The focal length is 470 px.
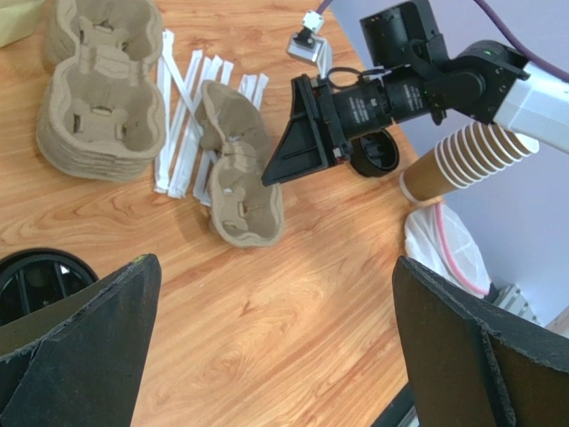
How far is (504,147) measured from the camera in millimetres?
679

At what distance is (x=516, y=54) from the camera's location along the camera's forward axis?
0.45 m

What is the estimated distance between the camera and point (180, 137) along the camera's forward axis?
576 mm

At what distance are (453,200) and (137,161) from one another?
2.281 ft

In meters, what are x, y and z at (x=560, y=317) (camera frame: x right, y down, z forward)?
(0.315, 0.119, 0.535)

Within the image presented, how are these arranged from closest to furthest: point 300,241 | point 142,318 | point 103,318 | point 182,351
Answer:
1. point 103,318
2. point 142,318
3. point 182,351
4. point 300,241

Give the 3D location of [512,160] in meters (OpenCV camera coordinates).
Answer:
(0.338, -0.078, 0.693)

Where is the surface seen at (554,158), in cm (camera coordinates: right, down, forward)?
(46.4, -9.6, 80.4)

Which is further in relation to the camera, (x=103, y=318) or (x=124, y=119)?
(x=124, y=119)

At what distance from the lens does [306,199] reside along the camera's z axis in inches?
26.28

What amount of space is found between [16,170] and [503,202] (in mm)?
800

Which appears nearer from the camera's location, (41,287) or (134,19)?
(41,287)

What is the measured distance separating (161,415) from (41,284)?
0.19 metres

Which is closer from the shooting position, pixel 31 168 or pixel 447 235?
pixel 31 168

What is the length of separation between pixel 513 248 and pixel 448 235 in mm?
228

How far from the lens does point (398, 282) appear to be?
14.3cm

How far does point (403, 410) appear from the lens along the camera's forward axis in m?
0.63

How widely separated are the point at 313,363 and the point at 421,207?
0.35 m

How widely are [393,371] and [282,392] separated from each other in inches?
7.41

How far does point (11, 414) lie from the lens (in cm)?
6.6

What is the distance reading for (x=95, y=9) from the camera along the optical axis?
1.618 ft

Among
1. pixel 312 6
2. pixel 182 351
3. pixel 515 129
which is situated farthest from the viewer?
pixel 312 6

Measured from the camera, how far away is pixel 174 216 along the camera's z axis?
0.53 meters
